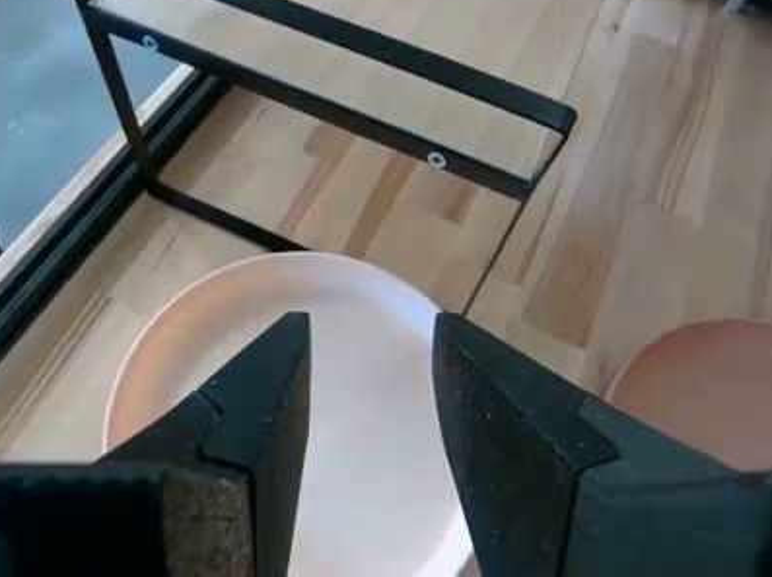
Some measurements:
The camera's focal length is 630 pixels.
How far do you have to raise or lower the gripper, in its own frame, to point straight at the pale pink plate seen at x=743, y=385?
139 mm down
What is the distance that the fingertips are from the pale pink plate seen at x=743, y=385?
about 325 mm
